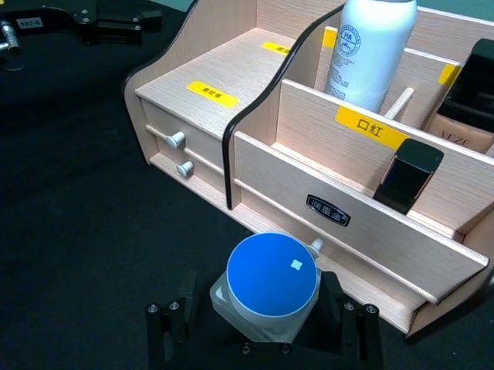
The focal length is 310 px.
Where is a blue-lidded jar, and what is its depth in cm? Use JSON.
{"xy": [271, 276], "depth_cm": 17.7}
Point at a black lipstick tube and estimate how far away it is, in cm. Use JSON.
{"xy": [407, 176], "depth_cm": 15.0}
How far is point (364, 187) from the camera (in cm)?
23.5
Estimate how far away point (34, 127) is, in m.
0.36
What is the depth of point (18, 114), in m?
0.38
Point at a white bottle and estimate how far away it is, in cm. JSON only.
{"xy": [369, 54], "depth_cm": 18.6}
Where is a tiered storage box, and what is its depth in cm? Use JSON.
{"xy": [193, 74], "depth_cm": 27.5}
